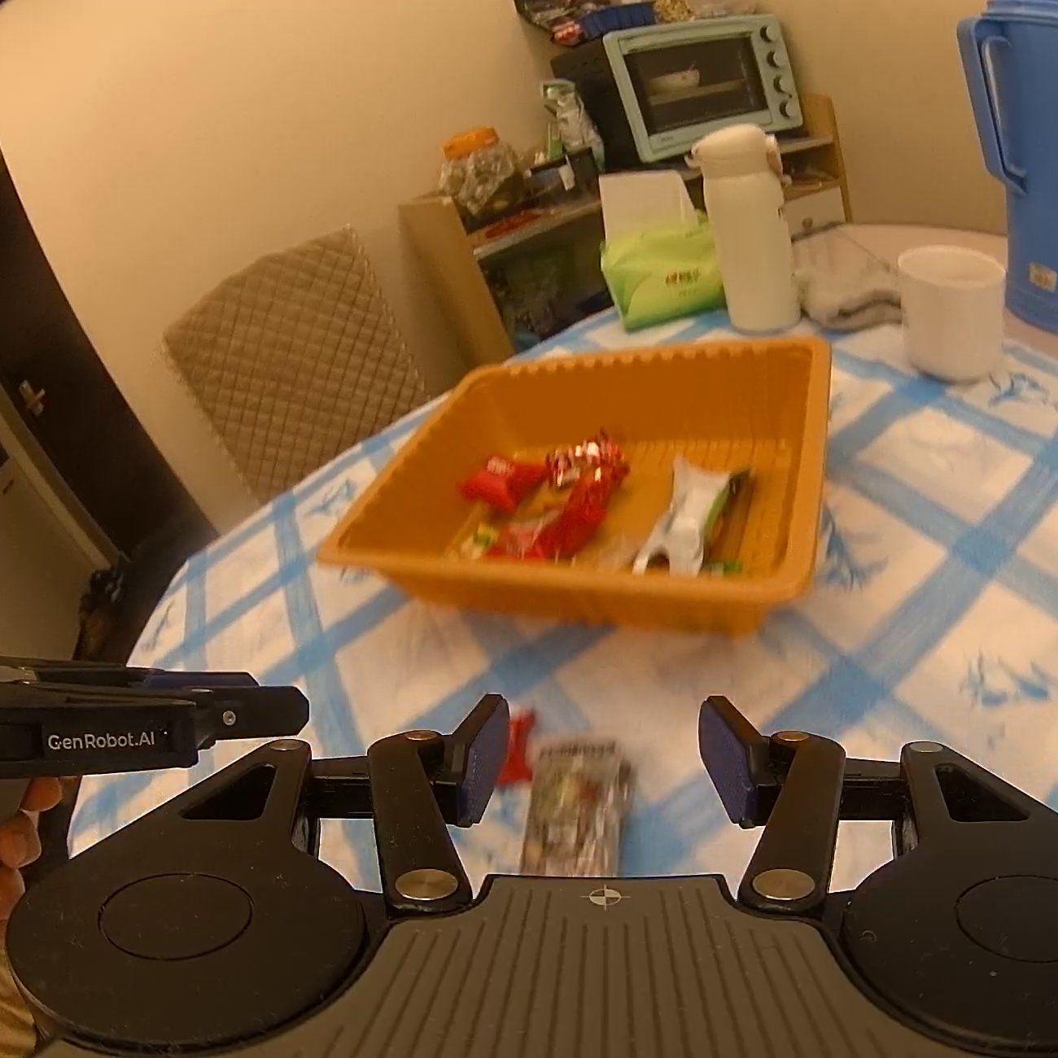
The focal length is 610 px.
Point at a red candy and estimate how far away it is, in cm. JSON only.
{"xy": [504, 483], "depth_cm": 40.1}
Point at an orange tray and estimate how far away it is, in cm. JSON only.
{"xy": [725, 405], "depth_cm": 39.1}
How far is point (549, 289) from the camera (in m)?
1.350
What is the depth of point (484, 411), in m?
0.453
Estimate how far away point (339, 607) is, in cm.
40.3
